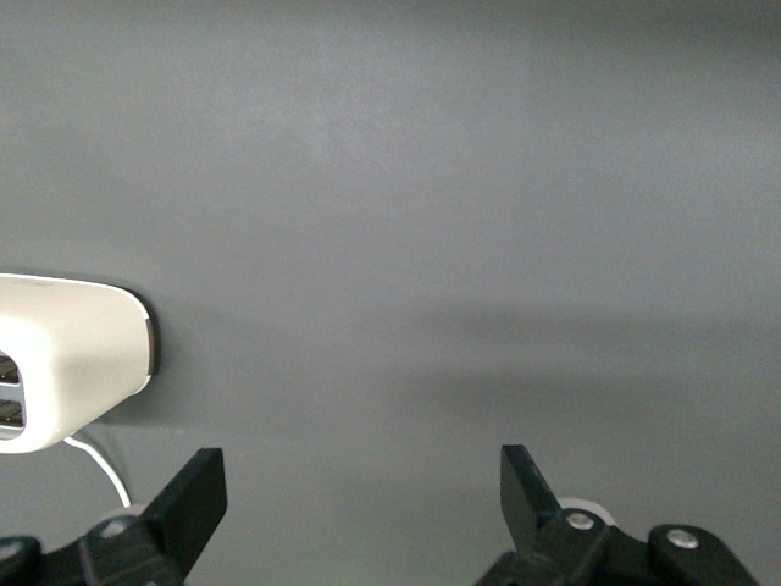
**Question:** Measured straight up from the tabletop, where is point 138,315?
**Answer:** 26 millimetres

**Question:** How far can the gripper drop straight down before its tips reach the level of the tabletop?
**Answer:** 372 millimetres

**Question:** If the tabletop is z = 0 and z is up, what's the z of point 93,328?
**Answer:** 95 millimetres

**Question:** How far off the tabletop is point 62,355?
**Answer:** 143 millimetres

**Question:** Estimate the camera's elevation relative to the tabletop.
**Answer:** 517 millimetres

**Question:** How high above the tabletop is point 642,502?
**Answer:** 0 millimetres

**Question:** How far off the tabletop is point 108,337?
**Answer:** 81 millimetres

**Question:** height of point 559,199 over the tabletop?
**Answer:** 0 millimetres

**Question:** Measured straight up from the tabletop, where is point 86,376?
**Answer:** 120 millimetres

